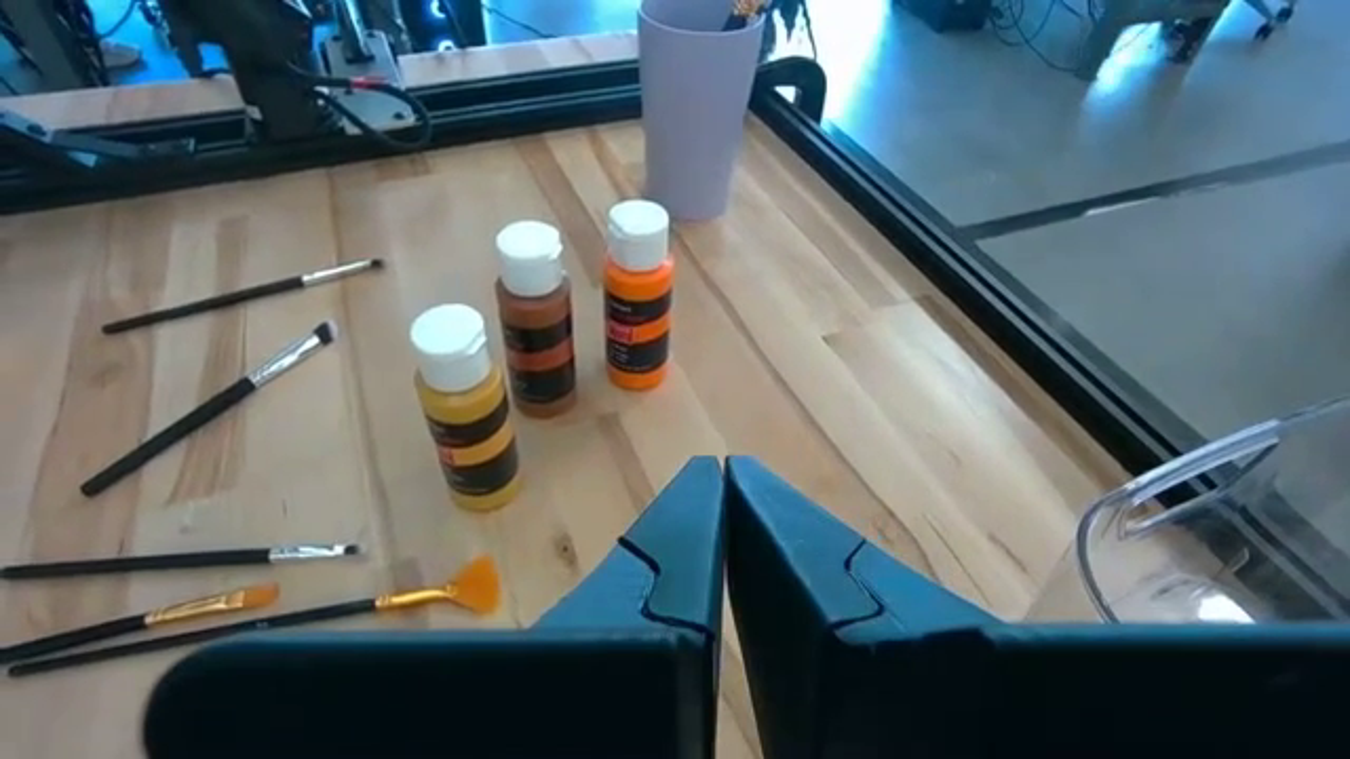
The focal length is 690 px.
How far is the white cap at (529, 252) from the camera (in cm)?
29.8
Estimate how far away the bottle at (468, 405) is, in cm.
26.1
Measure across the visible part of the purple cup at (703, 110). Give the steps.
Actual size ≈ 6.4 cm
Edges: (644, 110), (745, 110)
Size in pixels = 745 − 644 = 101 px
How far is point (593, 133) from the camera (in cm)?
56.0
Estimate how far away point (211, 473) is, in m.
0.32
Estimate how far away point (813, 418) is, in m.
0.36
